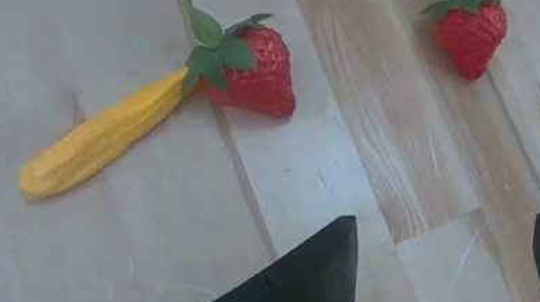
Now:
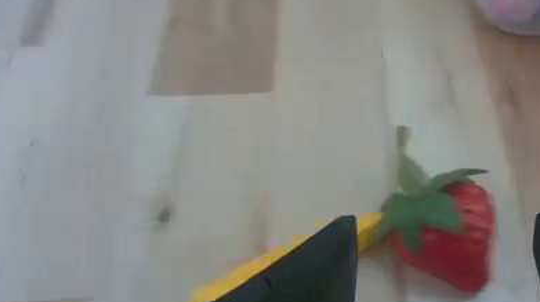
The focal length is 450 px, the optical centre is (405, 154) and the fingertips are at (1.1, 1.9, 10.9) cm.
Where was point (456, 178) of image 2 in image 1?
[246, 24]
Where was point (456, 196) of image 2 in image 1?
[249, 39]
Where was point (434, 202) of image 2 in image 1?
[230, 47]
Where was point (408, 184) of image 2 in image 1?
[206, 36]
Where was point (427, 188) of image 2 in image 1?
[224, 37]
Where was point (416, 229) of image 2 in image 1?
[220, 73]
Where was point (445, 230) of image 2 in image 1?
[245, 69]
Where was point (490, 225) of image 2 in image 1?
[283, 58]
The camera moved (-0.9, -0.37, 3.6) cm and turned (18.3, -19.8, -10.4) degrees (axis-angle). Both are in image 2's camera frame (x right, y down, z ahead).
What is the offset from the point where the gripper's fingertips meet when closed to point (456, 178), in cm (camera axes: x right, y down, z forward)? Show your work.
Same point in image 1: (246, 24)
Lens distortion: small
Corrected for the turn = (246, 24) rotated by (-18.3, 19.8, 10.4) degrees = (422, 164)
Disparity in x = 422 - 456 = -34 px
Pixels from centre = 422 - 405 = 17 px
Depth = (focal length × move right - pixels from centre × move ahead) / disparity = (450 × (-0.9) - 17 × 3.6) / (-34) = (-405 - 61.2) / (-34) = -466.2 / (-34) = 13.7 cm
Right of the camera = (x - centre x) × depth / focal length = (456 - 405) × 13.7 / 450 = 1.6 cm
Down from the camera = (y - centre y) × depth / focal length = (178 - 154) × 13.7 / 450 = 0.7 cm
From the fingertips = (right, down, depth) - fingertips = (1.6, 0.7, 13.7) - (1.1, 1.9, 10.9) = (0.5, -1.2, 2.8) cm
Would the fingertips close on that exact spot? no
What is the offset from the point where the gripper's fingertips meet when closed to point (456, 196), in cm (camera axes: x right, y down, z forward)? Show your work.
Same point in image 1: (249, 39)
Lens distortion: small
Corrected for the turn = (249, 39) rotated by (-18.3, 19.8, 10.4) degrees = (422, 177)
Disparity in x = 422 - 456 = -34 px
Pixels from centre = 422 - 405 = 17 px
Depth = (focal length × move right - pixels from centre × move ahead) / disparity = (450 × (-0.9) - 17 × 3.6) / (-34) = (-405 - 61.2) / (-34) = -466.2 / (-34) = 13.7 cm
Right of the camera = (x - centre x) × depth / focal length = (456 - 405) × 13.7 / 450 = 1.6 cm
Down from the camera = (y - centre y) × depth / focal length = (196 - 154) × 13.7 / 450 = 1.3 cm
From the fingertips = (right, down, depth) - fingertips = (1.6, 1.3, 13.7) - (1.1, 1.9, 10.9) = (0.5, -0.6, 2.8) cm
Would the fingertips close on that exact spot? no
